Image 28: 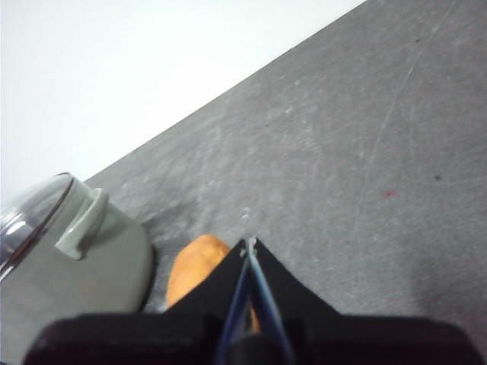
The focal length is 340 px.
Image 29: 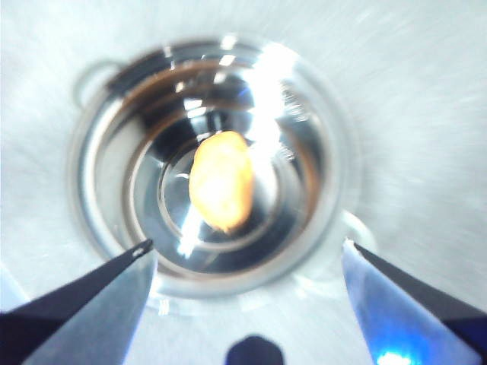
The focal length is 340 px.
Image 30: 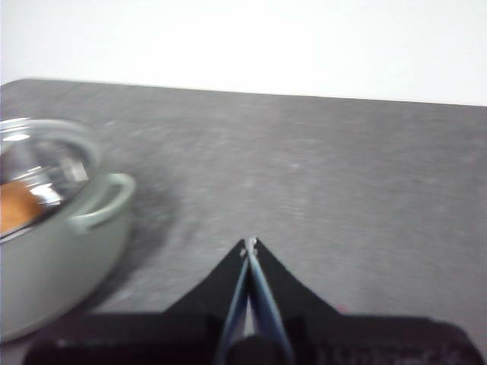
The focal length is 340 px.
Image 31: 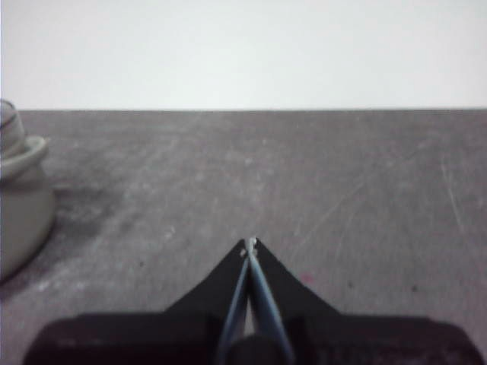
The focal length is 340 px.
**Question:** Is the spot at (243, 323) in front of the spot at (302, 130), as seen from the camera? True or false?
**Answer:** True

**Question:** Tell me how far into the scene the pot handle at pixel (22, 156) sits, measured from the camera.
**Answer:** 27.6 centimetres

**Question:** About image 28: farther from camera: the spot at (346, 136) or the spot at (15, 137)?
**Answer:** The spot at (15, 137)

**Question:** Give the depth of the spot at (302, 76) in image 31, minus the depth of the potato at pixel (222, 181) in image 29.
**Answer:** 43.3 centimetres

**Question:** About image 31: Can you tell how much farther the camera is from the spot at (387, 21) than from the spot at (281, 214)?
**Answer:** 26.4 centimetres

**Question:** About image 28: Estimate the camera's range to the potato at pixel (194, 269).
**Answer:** 26.9 centimetres

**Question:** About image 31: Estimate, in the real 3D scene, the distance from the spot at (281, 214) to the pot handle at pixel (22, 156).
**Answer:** 26.0 centimetres

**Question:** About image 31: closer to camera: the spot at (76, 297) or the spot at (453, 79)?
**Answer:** The spot at (76, 297)

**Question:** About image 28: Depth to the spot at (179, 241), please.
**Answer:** 42.9 centimetres

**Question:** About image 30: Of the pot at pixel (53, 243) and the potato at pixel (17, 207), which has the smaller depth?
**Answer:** The pot

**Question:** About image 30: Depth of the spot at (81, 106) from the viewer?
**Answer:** 79.3 centimetres

